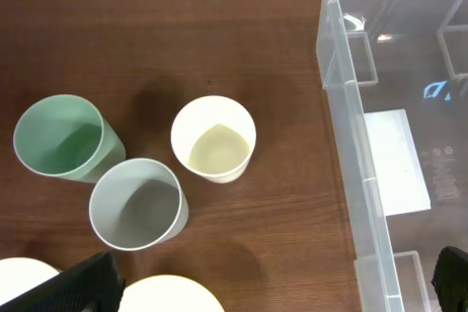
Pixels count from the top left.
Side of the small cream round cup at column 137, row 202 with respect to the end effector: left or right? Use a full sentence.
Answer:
To bring the tool in line with the small cream round cup at column 137, row 202, nudge it left.
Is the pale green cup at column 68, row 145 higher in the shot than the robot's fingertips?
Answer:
Yes.
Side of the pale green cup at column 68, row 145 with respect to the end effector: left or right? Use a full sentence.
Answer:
To bring the tool in line with the pale green cup at column 68, row 145, nudge it left.
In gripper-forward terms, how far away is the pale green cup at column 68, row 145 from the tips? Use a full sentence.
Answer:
Moving straight along its axis, the tool tip reaches the level of the pale green cup at column 68, row 145 after 24.4 cm.
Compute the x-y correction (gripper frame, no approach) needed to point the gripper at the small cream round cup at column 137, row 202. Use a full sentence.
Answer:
The alignment correction needed for the small cream round cup at column 137, row 202 in the tool frame is 15.2 cm left and 12.8 cm down.
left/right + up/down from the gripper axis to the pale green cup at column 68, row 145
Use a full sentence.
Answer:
Aligning the claw with the pale green cup at column 68, row 145 in the tool frame takes 22.8 cm left and 7.6 cm down.
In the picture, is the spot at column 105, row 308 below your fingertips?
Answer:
Yes.
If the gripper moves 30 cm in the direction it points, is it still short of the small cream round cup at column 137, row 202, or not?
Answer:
no
